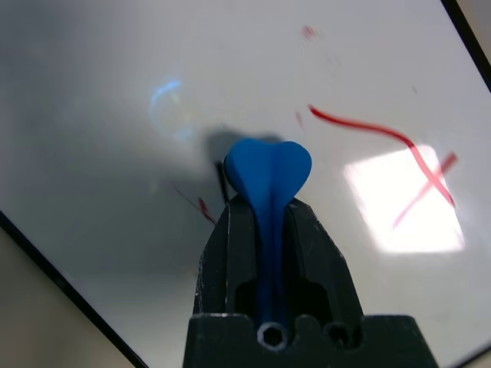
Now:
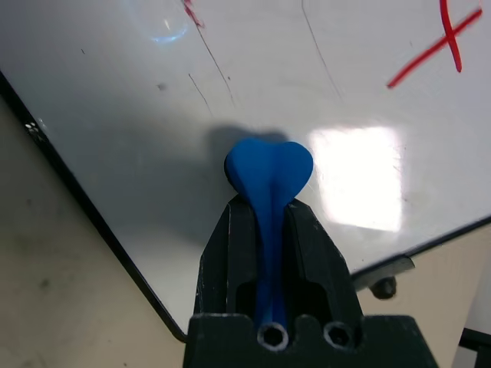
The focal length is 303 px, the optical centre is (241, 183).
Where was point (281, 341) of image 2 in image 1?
on the gripper
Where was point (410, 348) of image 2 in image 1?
on the gripper
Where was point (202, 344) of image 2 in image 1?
on the gripper
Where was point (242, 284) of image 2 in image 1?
on the gripper
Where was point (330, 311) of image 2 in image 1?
on the gripper
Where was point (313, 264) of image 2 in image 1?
on the gripper
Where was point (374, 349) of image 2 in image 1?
on the gripper
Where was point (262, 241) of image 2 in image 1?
on the gripper
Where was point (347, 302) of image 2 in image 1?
on the gripper
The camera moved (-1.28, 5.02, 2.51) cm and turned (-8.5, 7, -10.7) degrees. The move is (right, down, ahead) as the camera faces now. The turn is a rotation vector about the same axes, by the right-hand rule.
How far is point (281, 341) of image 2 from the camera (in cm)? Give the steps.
Match in image 1: it moves with the camera, so can't triangulate
Depth ≈ 6.4 cm
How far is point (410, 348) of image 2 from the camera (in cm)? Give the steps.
Match in image 1: it moves with the camera, so can't triangulate
Depth ≈ 5.9 cm
